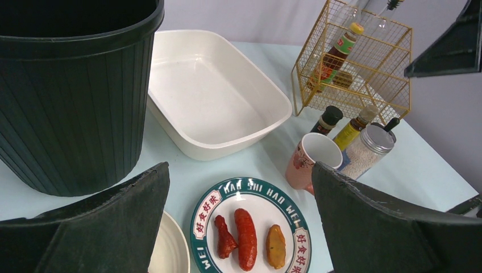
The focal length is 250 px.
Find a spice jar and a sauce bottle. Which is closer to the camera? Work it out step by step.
Spice jar: pixel (372, 145), depth ≈ 43.0 cm
Sauce bottle: pixel (328, 66), depth ≈ 63.7 cm
Comparison: 43.0 < 63.7
Closer: spice jar
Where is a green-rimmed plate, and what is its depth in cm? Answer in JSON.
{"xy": [248, 193], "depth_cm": 44.5}
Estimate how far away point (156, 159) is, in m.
0.450
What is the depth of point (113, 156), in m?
0.338
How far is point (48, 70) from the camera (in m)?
0.195
